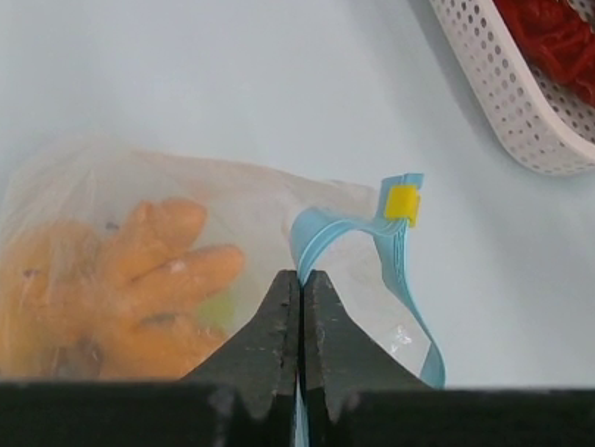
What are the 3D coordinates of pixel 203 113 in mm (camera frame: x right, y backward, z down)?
(-67, -411, -78)

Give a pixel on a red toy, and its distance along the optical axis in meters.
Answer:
[576,58], 0.436 meters

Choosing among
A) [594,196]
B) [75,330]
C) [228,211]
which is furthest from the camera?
[594,196]

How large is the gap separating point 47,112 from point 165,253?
0.14 m

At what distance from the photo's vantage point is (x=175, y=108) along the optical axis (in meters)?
0.41

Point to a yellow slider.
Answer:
(401, 203)

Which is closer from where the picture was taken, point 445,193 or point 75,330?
point 75,330

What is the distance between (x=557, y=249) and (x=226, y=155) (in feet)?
0.87

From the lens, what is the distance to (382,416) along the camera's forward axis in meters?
0.03

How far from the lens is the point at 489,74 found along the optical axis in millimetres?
423

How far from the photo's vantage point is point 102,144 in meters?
0.39

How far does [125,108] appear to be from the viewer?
0.40m

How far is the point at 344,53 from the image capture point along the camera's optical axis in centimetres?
45.3

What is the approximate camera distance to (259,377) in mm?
81

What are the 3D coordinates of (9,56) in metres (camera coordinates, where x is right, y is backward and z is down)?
(-0.197, -0.392, -0.114)

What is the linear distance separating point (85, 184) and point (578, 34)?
387mm

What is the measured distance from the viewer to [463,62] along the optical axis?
0.46 meters

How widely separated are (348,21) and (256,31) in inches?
3.09

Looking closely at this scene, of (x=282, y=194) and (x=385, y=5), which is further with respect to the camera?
(x=385, y=5)
